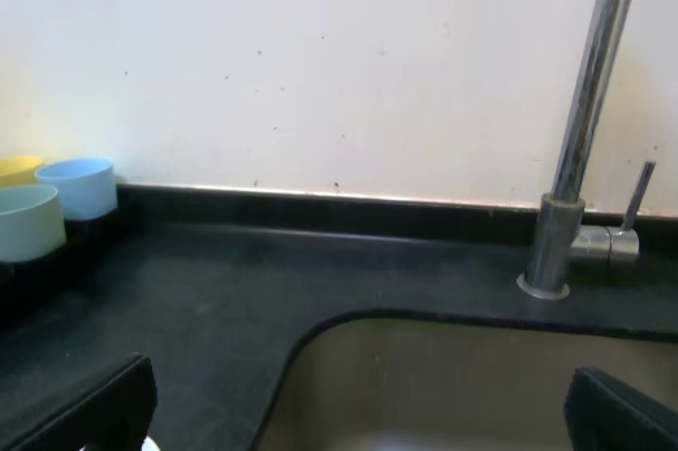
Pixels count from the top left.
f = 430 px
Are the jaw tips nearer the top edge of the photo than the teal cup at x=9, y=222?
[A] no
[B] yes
[A]
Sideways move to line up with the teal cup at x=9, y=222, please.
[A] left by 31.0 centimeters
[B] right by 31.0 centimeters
[A]
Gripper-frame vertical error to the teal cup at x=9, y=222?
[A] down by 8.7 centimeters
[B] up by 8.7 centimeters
[A]
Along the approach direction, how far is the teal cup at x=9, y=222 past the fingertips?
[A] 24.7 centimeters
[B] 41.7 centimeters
[A]
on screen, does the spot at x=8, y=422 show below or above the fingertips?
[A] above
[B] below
[B]
